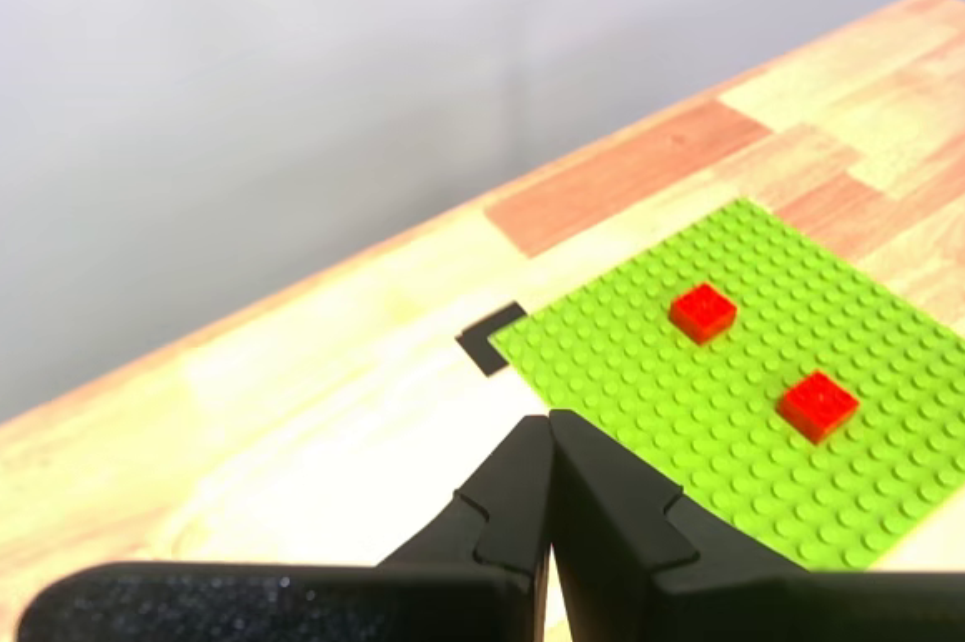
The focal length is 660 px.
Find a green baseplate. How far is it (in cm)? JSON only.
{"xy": [603, 355], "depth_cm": 45.3}
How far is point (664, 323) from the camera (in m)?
0.47
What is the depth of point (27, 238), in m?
0.88
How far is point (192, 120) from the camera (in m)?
0.91
